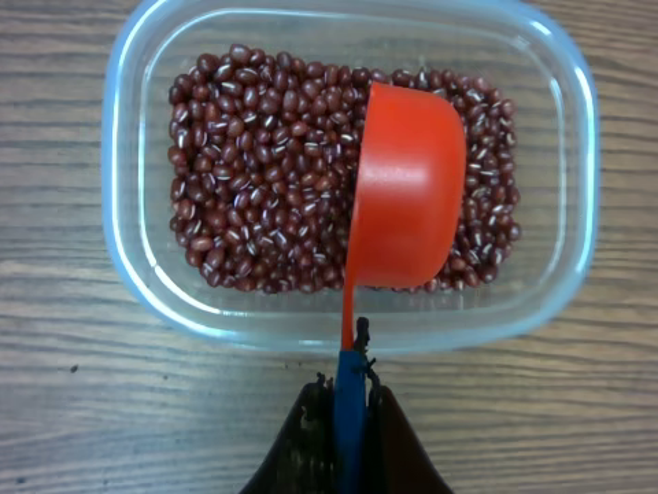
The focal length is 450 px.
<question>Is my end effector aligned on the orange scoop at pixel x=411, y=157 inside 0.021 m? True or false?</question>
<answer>False</answer>
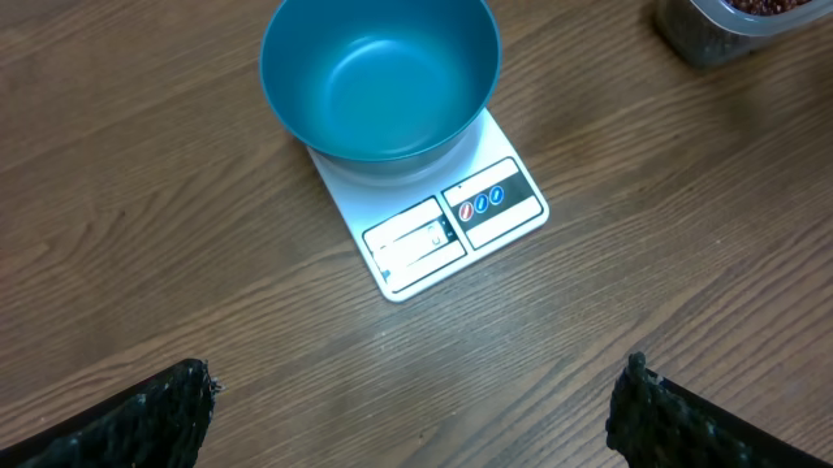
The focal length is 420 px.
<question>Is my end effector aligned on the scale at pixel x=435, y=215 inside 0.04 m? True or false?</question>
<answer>False</answer>
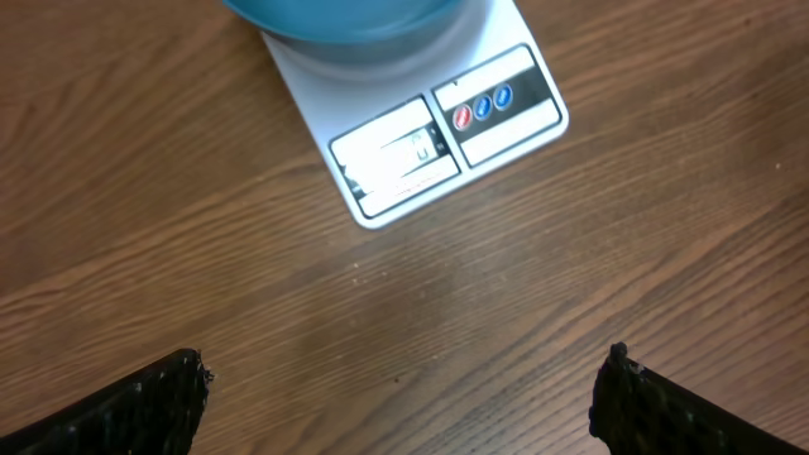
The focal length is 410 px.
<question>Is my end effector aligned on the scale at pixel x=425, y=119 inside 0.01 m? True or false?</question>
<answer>False</answer>
